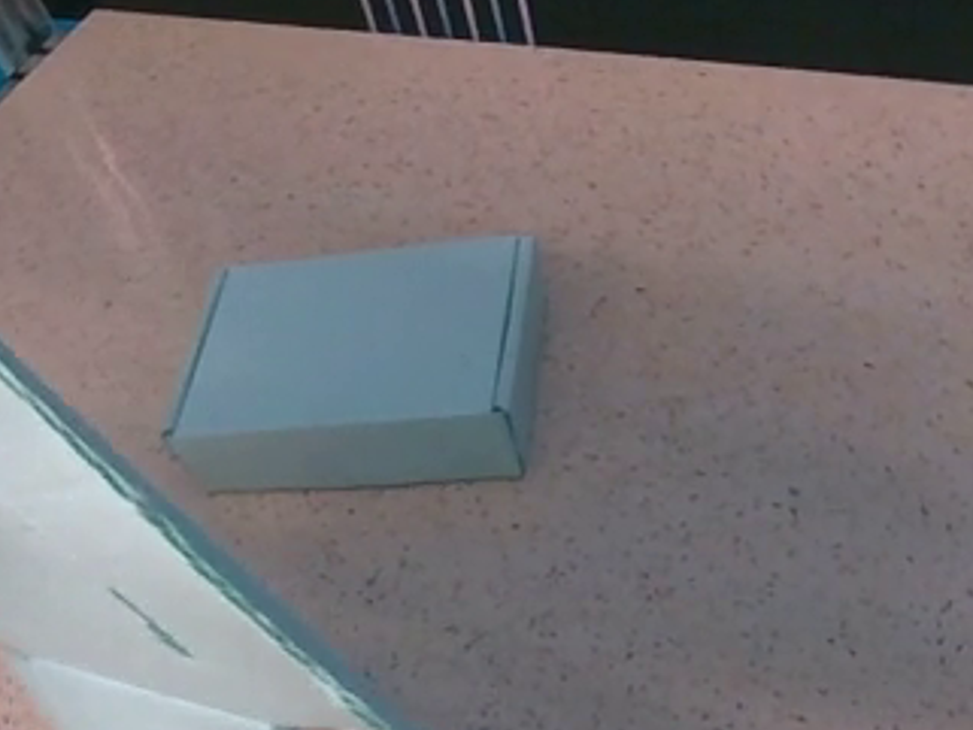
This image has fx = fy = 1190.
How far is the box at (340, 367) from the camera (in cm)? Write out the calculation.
Actual span ≈ 15.5 cm
Endpoints: (185, 378), (533, 355)
Span in pixels = √((533 - 185)² + (378 - 355)²) = 349 px
Depth = focal length · actual span / span in pixels = 1190 · 15.5 / 349 = 52.9 cm
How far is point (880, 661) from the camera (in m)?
0.41
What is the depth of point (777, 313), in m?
0.51
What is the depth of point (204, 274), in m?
0.63
